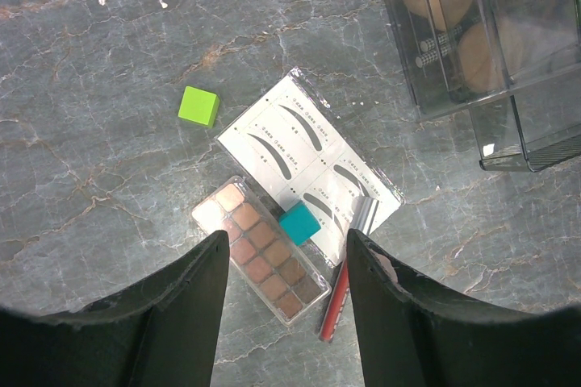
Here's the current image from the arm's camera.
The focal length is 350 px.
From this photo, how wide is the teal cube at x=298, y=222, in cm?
roughly 2.5 centimetres
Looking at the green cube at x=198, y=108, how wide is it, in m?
Something like 0.027 metres.
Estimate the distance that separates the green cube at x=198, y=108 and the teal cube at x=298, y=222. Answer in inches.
Roughly 4.6 inches.
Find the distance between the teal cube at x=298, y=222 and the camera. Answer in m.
Approximately 0.280 metres.
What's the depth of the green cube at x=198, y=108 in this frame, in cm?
Its depth is about 26.8 centimetres.
